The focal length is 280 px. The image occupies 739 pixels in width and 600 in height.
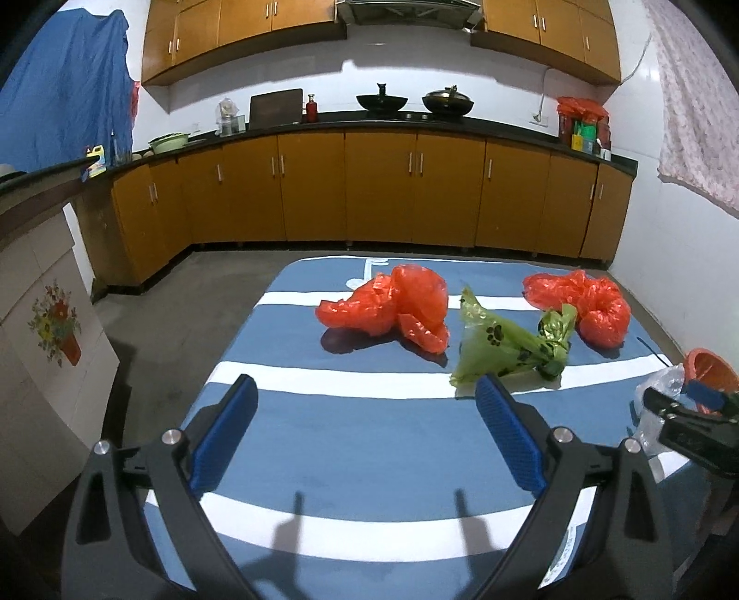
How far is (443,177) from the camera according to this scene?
137.3cm

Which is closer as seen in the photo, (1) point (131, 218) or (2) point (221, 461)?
(2) point (221, 461)

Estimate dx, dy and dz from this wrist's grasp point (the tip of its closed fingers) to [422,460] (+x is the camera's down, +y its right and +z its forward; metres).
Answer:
(0.074, 0.037, 0.041)

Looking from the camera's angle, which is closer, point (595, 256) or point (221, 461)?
point (221, 461)

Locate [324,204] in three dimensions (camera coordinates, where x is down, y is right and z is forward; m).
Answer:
(-0.549, -0.247, 1.514)

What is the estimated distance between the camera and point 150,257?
51.58 inches

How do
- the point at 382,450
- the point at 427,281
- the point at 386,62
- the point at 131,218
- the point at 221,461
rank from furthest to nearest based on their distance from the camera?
1. the point at 386,62
2. the point at 131,218
3. the point at 427,281
4. the point at 382,450
5. the point at 221,461

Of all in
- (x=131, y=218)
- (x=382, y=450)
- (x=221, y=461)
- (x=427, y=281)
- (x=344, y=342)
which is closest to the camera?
(x=221, y=461)

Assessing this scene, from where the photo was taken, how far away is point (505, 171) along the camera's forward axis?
1.31 meters

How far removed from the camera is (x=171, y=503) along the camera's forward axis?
1.55 inches

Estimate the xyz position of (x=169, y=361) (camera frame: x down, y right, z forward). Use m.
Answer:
(0.234, -0.785, 0.901)

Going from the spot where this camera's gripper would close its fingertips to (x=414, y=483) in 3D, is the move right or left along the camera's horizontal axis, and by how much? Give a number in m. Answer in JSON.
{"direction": "right", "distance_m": 0.031}

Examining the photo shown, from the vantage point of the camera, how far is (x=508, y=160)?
49.95 inches

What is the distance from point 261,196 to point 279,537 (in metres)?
1.67

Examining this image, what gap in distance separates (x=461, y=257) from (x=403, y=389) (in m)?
1.52

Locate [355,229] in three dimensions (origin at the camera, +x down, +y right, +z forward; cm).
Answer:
(-41.6, -7.2, 159.0)

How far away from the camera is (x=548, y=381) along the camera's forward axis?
22.2 cm

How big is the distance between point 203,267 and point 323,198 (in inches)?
34.20

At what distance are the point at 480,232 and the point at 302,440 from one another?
62.83 inches

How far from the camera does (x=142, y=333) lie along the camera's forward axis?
3.371 ft

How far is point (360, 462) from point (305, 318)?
0.18 meters

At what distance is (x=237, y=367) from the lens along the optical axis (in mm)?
244

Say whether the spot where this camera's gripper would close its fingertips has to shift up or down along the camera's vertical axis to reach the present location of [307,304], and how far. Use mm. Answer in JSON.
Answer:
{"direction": "up", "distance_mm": 32}

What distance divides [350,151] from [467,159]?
619 millimetres

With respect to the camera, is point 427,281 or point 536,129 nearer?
point 427,281

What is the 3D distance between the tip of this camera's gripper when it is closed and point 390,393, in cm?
10.3

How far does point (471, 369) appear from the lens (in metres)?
0.21
